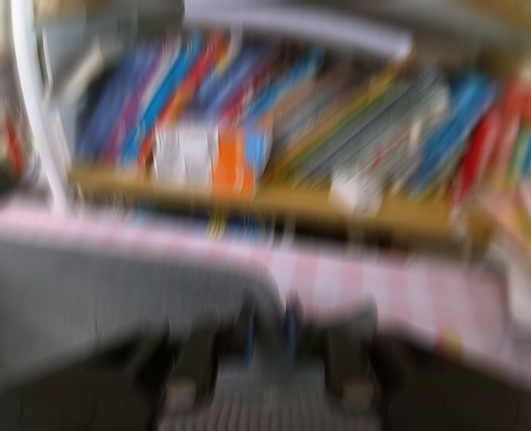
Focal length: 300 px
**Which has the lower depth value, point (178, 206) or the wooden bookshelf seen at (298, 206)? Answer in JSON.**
{"answer": "wooden bookshelf seen at (298, 206)"}

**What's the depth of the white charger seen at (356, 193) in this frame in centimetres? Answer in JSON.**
{"answer_cm": 32.7}

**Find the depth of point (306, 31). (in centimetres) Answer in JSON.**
{"answer_cm": 21.9}

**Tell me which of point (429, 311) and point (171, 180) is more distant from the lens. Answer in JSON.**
{"answer": "point (171, 180)"}

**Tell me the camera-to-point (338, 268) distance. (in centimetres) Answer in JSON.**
{"answer_cm": 32.0}

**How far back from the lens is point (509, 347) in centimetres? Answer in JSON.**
{"answer_cm": 21.3}

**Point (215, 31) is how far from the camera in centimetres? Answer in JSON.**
{"answer_cm": 32.2}

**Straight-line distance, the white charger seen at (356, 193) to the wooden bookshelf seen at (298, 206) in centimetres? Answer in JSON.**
{"answer_cm": 6.9}

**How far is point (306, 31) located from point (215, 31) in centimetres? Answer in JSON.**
{"answer_cm": 15.9}

